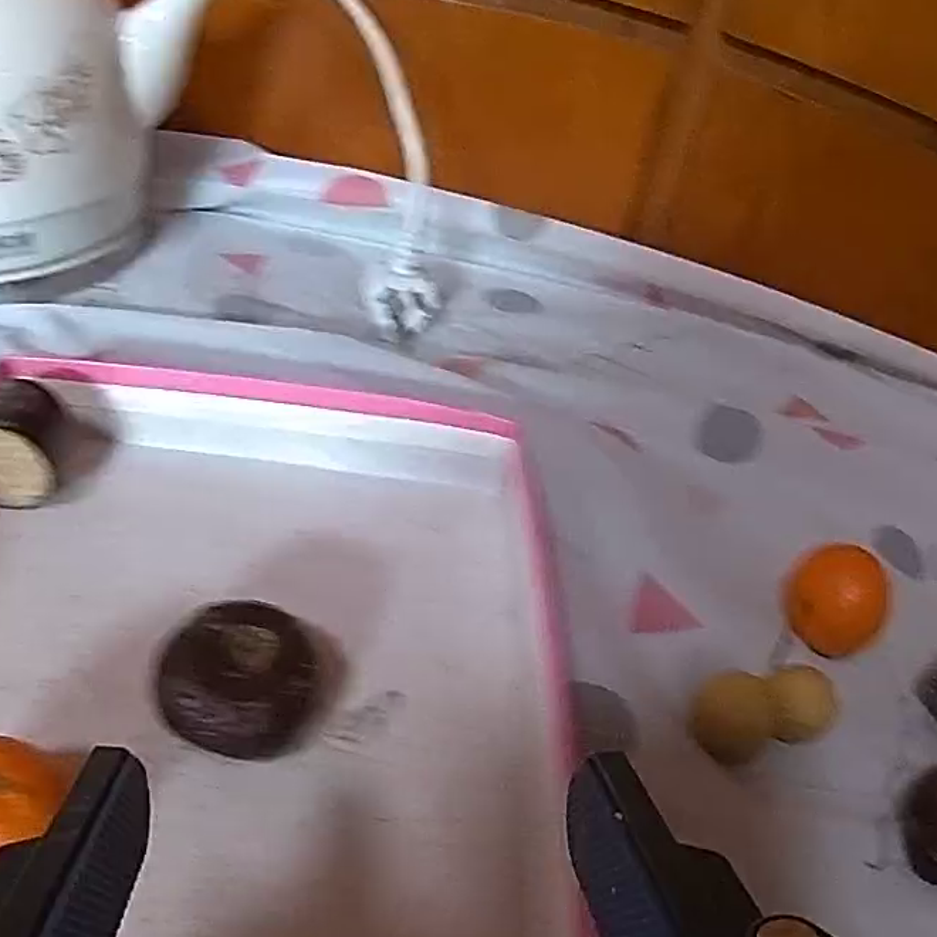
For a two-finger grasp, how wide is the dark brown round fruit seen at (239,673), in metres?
0.039
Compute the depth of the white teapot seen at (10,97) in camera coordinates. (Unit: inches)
12.7
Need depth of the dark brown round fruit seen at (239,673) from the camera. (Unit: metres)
0.210
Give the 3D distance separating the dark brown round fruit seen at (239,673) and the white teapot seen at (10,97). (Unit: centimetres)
27.6
